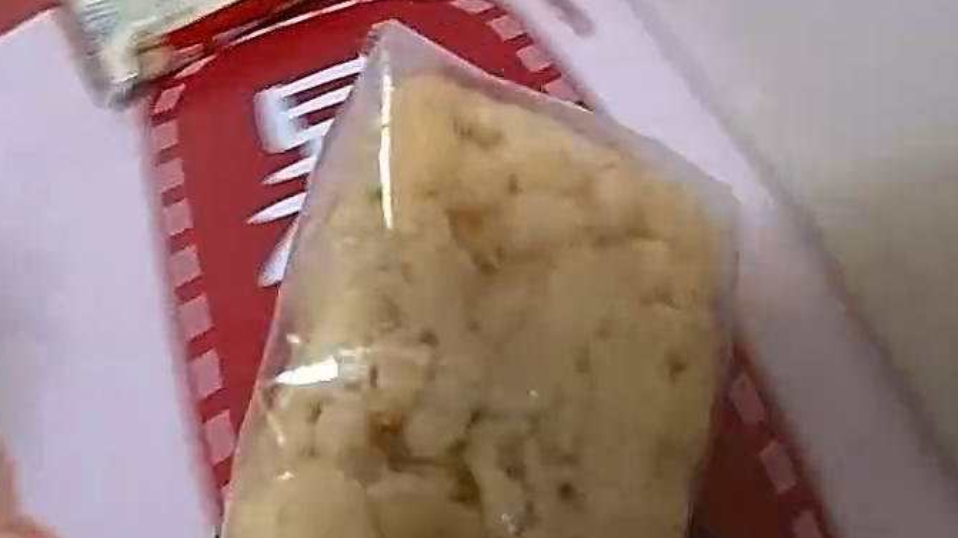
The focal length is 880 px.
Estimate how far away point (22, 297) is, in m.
0.171
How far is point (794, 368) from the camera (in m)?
0.146
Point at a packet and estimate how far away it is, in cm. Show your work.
Pixel: (477, 430)
Edge pixels: (259, 382), (701, 465)
Span in pixels = sqrt((701 - 259)^2 + (465 - 382)^2) = 450 px
Physical span: about 5.7 cm
Distance from the camera = focal length * physical span / span in pixels = 880 * 5.7 / 450 = 11.1 cm
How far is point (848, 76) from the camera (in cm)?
12.0
